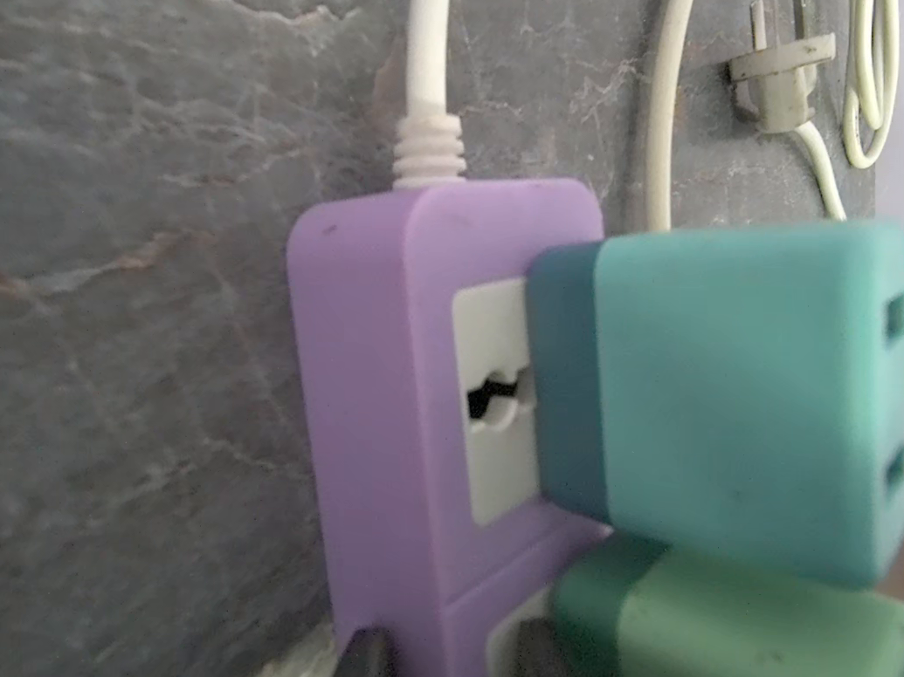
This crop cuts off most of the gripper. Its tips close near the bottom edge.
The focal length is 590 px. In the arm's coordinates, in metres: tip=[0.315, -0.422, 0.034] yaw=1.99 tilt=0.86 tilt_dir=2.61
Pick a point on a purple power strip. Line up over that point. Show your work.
Purple power strip: pixel (431, 577)
Going straight down, the gripper lands at: (433, 666)
Gap right in the image ≈ -0.007 m
Gap up in the image ≈ 0.017 m
Image right, in the arm's axes = (cos(yaw), sin(yaw)) = (cos(1.99), sin(1.99)) = (-0.407, 0.913)
Image up, in the arm's axes = (-sin(yaw), cos(yaw)) = (-0.913, -0.407)
Move = gap right * image right + gap up * image up = -0.007 * (-0.407, 0.913) + 0.017 * (-0.913, -0.407) = (-0.013, -0.013) m
Goal = tip + move = (0.315, -0.422) + (-0.013, -0.013) = (0.302, -0.435) m
Length of the move = sqrt((-0.013)^2 + (-0.013)^2) = 0.018 m
Already lined up (within 0.02 m)? 0.018 < 0.02, so yes
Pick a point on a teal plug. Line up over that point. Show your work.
Teal plug: pixel (721, 347)
Going straight down, the gripper lands at: (433, 666)
Gap right in the image ≈ 0.011 m
Gap up in the image ≈ 0.049 m
Image right, in the arm's axes = (cos(yaw), sin(yaw)) = (cos(1.99), sin(1.99)) = (-0.407, 0.913)
Image up, in the arm's axes = (-sin(yaw), cos(yaw)) = (-0.913, -0.407)
Move = gap right * image right + gap up * image up = 0.011 * (-0.407, 0.913) + 0.049 * (-0.913, -0.407) = (-0.049, -0.010) m
Goal = tip + move = (0.315, -0.422) + (-0.049, -0.010) = (0.266, -0.432) m
Length of the move = sqrt((-0.049)^2 + (-0.010)^2) = 0.050 m
Already lined up (within 0.02 m)? 0.050 >= 0.02, so no
